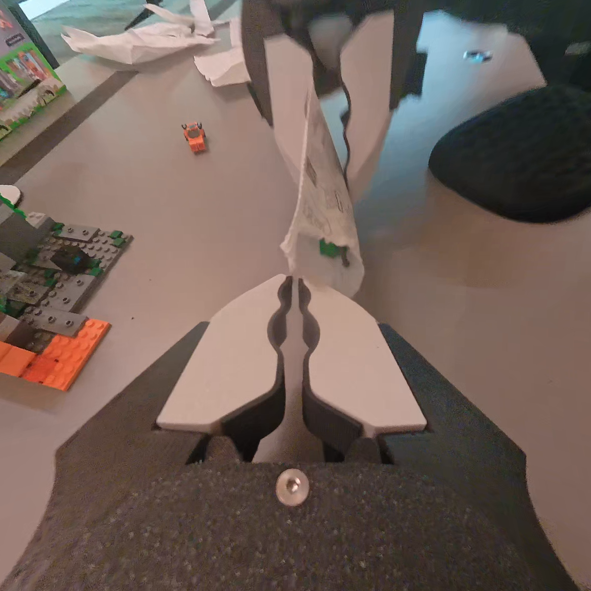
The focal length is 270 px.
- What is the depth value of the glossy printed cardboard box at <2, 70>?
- About 36.9 cm
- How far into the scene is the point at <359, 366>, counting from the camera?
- About 7.8 cm
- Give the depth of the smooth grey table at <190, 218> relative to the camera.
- About 25.1 cm
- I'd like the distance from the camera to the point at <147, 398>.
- About 6.8 cm
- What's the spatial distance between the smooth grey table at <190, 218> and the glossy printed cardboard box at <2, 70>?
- About 38.7 cm
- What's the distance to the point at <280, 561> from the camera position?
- About 4.0 cm
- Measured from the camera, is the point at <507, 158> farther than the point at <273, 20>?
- Yes
